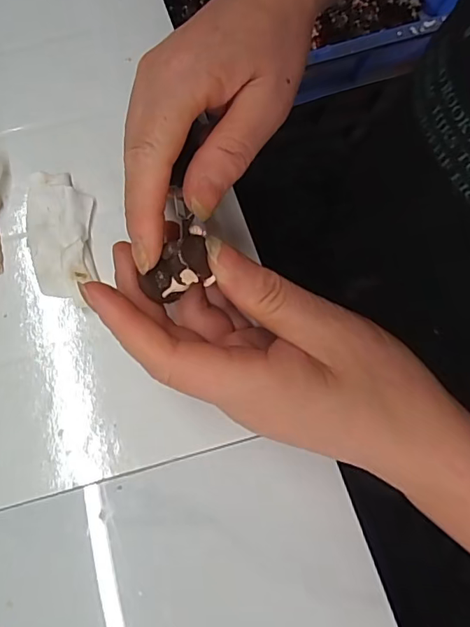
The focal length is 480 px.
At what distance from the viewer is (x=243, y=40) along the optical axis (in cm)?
18.6

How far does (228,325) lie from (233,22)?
137 mm

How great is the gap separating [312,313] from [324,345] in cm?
1.2

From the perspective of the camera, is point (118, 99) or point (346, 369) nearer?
point (346, 369)

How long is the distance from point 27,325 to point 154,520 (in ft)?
0.360

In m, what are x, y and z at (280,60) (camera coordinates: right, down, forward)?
(0.021, -0.109, 0.197)

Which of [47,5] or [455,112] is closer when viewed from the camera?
[455,112]

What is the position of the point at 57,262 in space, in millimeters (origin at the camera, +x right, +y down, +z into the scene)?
(-99, -27, 259)

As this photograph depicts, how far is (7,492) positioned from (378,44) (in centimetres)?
67.4

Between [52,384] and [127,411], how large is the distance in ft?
0.133

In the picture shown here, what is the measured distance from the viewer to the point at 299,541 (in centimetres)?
26.5

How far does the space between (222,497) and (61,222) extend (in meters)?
0.158

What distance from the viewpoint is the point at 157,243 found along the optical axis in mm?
193

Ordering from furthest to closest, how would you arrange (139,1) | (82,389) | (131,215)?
(139,1) → (82,389) → (131,215)

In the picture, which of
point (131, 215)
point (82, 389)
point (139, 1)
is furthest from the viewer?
point (139, 1)

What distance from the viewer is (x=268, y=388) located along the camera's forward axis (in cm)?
20.0

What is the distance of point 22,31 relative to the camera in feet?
0.898

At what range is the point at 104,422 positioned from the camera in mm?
256

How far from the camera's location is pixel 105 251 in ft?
0.881

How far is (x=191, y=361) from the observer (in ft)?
0.642

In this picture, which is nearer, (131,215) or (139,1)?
(131,215)

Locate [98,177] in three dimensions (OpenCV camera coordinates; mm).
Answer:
(-82, -80, 271)

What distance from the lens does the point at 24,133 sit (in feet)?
0.872
